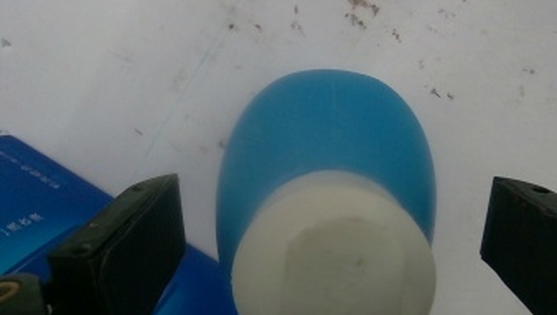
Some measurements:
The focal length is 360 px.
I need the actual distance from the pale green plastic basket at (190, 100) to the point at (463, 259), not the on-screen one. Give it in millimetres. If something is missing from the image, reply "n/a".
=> n/a
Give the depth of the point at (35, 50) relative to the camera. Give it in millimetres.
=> Around 240 mm.
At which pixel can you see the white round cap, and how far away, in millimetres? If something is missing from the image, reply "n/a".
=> (335, 266), 45 mm
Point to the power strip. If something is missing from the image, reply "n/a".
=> n/a
